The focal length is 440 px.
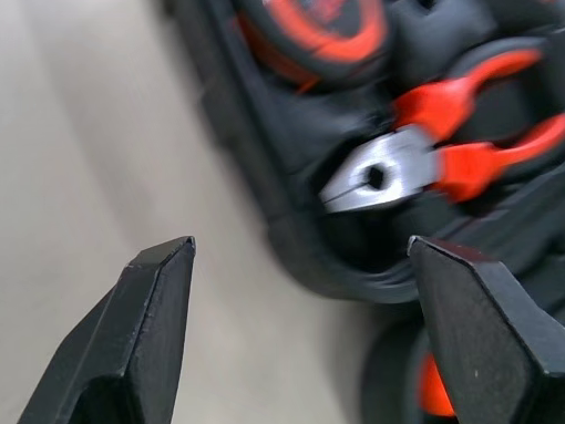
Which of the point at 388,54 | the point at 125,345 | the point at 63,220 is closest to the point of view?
the point at 125,345

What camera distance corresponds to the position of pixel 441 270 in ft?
0.294

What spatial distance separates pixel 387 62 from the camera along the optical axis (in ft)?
0.497

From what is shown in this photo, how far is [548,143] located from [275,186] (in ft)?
0.387

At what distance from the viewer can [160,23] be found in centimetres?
14.1

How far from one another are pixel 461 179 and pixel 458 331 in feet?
0.271

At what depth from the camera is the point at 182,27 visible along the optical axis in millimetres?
136

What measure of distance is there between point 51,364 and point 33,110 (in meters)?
0.085

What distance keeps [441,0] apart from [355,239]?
9.8 cm

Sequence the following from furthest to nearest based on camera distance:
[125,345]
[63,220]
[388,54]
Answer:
1. [388,54]
2. [63,220]
3. [125,345]

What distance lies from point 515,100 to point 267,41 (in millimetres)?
109

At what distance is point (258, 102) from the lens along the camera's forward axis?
0.404 ft

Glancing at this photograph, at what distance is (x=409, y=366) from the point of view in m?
0.127

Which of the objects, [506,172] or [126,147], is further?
[506,172]

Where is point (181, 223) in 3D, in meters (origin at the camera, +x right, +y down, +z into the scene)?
(-0.030, 0.003, 0.128)

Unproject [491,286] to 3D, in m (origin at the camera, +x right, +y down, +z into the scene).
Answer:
(0.035, 0.013, 0.074)

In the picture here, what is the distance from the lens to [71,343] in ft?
0.208

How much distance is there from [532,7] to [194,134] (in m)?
0.151

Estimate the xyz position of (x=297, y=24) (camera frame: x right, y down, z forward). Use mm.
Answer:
(4, -55, 131)

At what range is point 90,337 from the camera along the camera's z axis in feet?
0.211

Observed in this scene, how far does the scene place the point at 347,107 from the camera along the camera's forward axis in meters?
0.141

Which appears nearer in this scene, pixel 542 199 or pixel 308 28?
pixel 308 28
